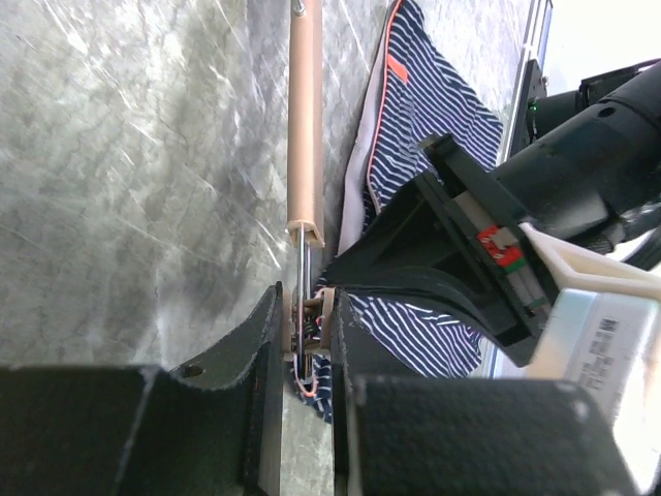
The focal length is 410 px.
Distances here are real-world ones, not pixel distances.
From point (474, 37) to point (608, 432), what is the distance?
50.2cm

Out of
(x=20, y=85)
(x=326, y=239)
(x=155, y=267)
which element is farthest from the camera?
(x=326, y=239)

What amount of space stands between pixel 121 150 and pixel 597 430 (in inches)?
7.21

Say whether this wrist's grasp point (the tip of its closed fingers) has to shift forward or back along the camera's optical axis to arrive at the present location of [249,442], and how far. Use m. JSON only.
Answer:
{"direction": "back", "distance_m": 0.086}

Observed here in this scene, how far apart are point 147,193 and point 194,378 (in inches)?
5.05

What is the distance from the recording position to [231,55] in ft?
0.688

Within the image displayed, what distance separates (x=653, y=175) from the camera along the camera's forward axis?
153 millimetres

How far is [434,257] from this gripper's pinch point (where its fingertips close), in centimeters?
7.3

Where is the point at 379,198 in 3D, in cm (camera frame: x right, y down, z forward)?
(3.6, -3.7, 29.2)

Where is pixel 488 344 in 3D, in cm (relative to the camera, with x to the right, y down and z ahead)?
(17.5, 10.4, 44.4)

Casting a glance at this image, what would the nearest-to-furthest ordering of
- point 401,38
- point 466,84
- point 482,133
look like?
1. point 401,38
2. point 466,84
3. point 482,133

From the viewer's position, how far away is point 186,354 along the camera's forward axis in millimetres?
187

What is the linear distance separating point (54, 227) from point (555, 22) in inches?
33.61

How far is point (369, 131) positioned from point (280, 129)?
0.081 meters

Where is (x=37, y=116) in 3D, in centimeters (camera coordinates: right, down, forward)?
(-10.7, -4.9, 14.7)

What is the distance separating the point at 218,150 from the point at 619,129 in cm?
17.5

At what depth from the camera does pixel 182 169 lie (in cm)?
18.8

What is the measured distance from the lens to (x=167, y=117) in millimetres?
183

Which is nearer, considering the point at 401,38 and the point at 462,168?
the point at 462,168

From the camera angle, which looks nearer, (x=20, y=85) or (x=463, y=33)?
(x=20, y=85)

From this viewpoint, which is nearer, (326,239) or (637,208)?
(637,208)

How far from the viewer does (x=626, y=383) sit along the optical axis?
0.318 feet

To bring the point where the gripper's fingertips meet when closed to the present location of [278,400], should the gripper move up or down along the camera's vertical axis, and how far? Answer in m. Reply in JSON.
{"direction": "down", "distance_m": 0.018}

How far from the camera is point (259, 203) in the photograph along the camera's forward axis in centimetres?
22.1

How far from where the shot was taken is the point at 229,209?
207 mm

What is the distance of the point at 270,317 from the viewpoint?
0.111 metres

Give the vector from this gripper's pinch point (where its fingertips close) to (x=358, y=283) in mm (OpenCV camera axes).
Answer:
(22, 0, 73)
